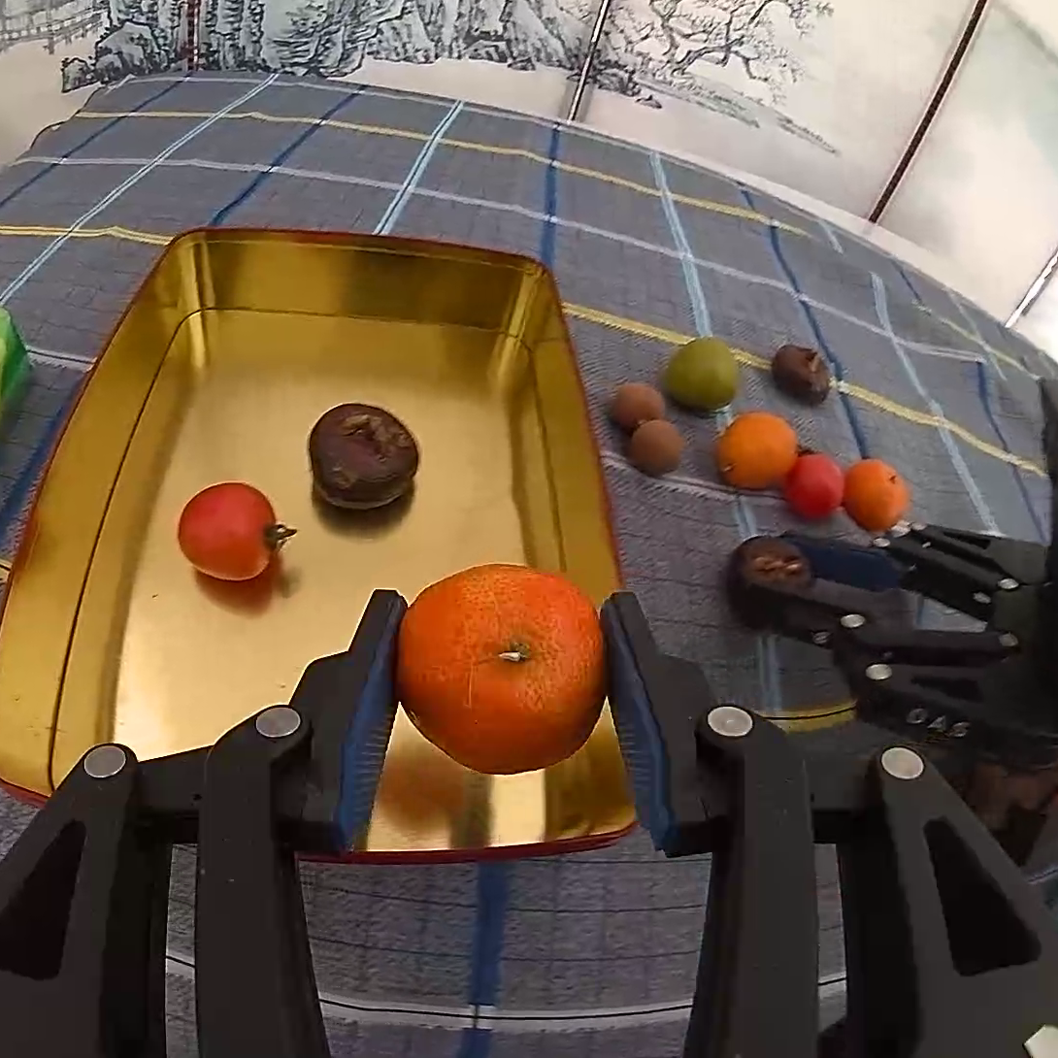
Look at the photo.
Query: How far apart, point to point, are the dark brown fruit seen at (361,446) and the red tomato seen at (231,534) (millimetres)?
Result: 56
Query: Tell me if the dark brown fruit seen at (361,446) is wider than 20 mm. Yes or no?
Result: Yes
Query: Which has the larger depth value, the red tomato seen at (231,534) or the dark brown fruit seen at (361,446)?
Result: dark brown fruit
